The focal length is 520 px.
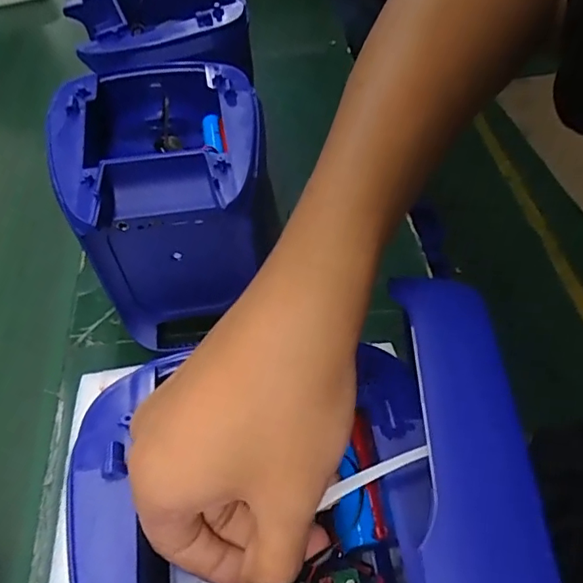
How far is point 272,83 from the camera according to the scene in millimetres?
794

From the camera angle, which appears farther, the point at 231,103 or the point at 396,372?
the point at 231,103

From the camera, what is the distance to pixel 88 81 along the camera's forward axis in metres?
0.431

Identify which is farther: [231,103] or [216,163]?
[231,103]

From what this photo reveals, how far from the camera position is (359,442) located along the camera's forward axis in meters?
0.271

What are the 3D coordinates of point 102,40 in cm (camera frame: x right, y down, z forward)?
(-18.4, -24.5, 50.2)

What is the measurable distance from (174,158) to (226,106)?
7.0cm

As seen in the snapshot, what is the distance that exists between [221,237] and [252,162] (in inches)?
2.63

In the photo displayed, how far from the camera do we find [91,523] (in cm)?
21.8

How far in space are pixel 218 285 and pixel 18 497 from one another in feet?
0.850

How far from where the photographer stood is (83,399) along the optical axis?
45.8cm

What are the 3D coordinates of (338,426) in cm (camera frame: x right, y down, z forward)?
(1.8, 5.1, 19.6)

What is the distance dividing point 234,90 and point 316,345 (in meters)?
0.309

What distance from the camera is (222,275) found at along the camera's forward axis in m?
0.470

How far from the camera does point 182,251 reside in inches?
17.24

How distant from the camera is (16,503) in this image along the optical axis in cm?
45.6

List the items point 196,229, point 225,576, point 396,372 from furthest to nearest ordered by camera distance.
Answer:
point 196,229, point 396,372, point 225,576

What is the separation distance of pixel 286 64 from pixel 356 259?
72.7cm

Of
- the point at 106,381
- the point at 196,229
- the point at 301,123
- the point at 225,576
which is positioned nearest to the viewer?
the point at 225,576

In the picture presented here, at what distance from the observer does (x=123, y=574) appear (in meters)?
0.209

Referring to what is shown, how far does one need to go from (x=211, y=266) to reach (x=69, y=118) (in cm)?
16.4

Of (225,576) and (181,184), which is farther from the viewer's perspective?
(181,184)

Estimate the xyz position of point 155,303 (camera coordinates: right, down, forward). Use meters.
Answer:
(-0.128, 0.011, 0.486)
